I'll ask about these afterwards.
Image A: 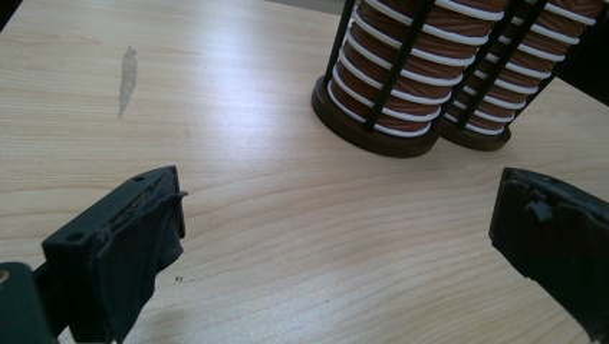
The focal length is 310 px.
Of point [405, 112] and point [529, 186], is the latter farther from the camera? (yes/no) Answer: No.
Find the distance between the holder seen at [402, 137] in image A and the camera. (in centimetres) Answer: 22.7 cm.
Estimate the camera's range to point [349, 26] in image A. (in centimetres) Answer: 23.0 cm.
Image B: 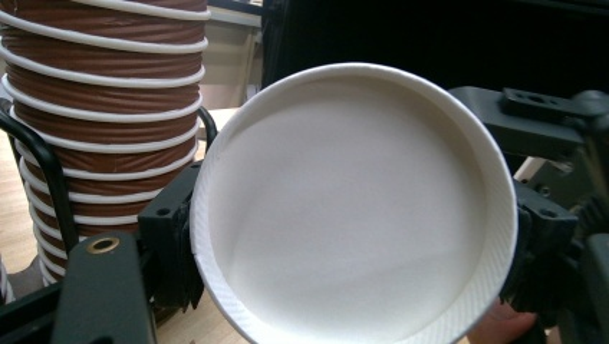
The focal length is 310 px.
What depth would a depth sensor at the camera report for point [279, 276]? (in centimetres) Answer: 8.5 cm.
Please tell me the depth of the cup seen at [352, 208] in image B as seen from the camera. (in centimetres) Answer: 8.6 cm.
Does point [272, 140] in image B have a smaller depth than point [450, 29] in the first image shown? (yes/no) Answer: Yes.
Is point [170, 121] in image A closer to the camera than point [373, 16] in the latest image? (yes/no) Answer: Yes.
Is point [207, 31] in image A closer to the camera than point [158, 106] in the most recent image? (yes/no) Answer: No.
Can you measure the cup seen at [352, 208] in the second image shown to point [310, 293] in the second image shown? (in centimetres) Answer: 2.5 cm.
